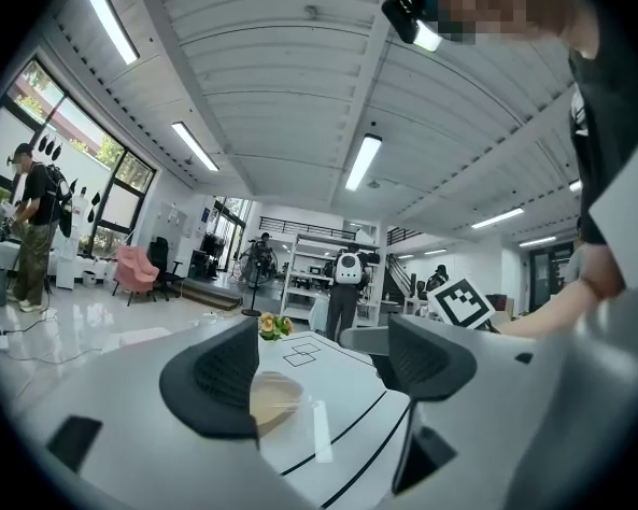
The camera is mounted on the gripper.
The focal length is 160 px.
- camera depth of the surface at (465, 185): 6.4 feet
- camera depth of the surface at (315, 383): 1.3 feet
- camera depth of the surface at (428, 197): 8.8 feet
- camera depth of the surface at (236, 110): 4.9 feet
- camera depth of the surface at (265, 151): 7.6 feet
